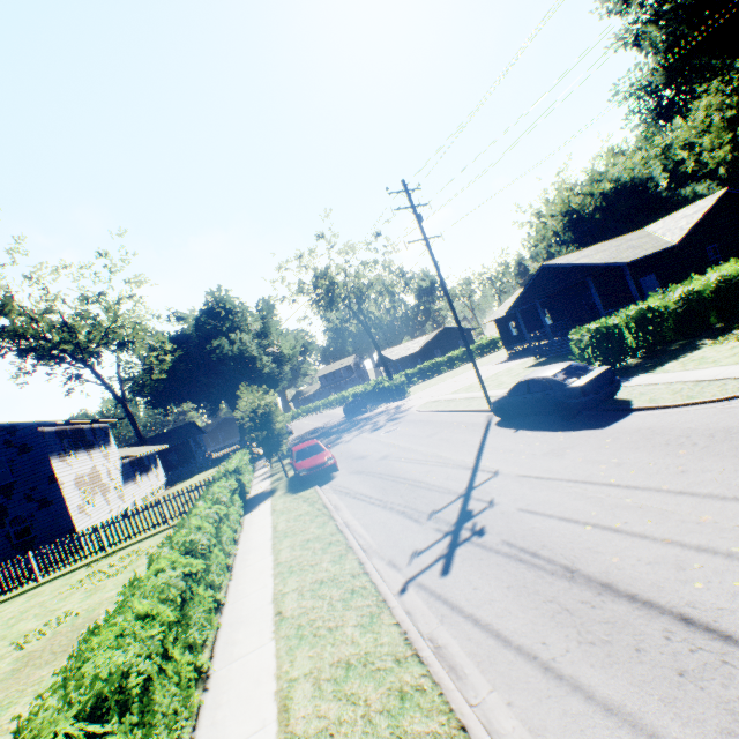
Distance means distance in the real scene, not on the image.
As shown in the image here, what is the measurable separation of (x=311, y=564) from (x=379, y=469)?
22.0 ft

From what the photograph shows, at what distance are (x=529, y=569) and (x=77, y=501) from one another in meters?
28.3

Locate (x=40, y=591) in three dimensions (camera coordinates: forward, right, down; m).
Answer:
(16.64, -14.79, 10.01)

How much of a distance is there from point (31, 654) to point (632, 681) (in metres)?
14.3

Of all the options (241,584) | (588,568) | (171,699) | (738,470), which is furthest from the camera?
(241,584)

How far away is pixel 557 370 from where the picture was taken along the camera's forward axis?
12.7 metres

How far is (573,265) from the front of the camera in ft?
80.1

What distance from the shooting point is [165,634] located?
5434 mm

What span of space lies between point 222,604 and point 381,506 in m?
4.72

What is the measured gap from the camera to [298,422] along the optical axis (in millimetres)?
72875

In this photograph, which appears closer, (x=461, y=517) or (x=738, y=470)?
(x=738, y=470)

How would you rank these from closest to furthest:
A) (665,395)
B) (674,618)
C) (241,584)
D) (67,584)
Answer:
(674,618) → (241,584) → (665,395) → (67,584)

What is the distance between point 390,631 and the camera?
18.1 ft

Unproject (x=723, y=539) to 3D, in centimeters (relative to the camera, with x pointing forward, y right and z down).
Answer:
(496, 476, 229)

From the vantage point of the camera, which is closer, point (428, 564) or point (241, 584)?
point (428, 564)

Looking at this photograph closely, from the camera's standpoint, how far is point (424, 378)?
5394cm

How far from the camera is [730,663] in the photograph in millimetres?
3514

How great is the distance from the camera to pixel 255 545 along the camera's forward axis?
11523 mm

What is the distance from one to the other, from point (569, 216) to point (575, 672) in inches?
2396

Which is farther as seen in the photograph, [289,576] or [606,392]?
[606,392]

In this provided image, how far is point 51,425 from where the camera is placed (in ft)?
77.0

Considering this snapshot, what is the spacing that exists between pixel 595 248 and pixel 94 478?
40.1m

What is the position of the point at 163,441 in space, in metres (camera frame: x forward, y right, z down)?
(49.28, -27.49, 9.63)
